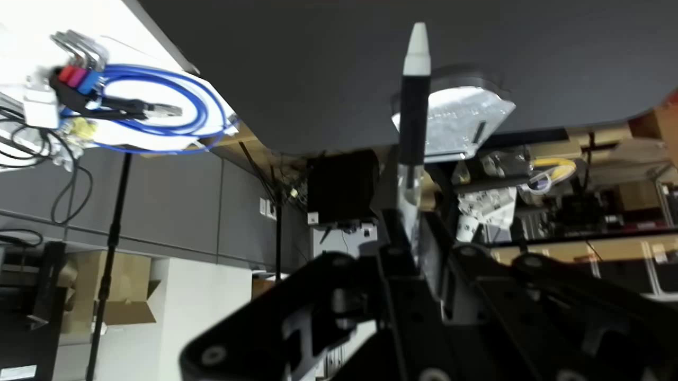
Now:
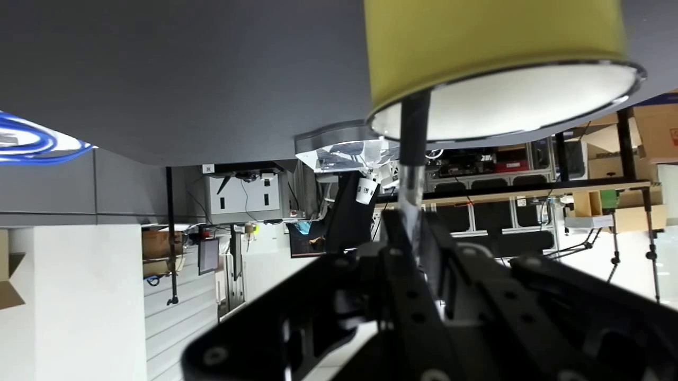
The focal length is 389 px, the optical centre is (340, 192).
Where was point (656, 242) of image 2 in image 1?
out of view
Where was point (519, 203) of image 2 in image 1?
[657, 260]
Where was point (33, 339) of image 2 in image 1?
[157, 359]
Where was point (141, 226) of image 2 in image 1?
[252, 272]
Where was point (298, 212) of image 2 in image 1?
hidden
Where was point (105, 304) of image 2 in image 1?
hidden
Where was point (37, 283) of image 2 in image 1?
[166, 307]
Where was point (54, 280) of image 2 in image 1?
[179, 308]
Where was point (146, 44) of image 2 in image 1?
out of view
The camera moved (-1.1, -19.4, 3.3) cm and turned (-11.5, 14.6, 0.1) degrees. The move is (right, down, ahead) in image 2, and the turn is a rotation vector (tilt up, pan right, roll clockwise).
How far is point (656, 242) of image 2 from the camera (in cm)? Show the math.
In image 1: out of view, so can't triangulate
Depth ≈ 319.3 cm
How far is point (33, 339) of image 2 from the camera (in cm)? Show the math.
In image 1: (157, 359)
Lens distortion: small
Corrected for the turn = (157, 359) rotated by (11.5, -14.6, -0.1) degrees = (36, 293)
Disparity in y = 293 - 339 = -46 px
Pixels from centre = 293 - 192 = 101 px
Depth = (focal length × move down - pixels from centre × move ahead) / disparity = (389 × (-19.4) - 101 × 3.3) / (-46) = (-7546.6 - 333.3) / (-46) = -7879.9 / (-46) = 171.3 cm
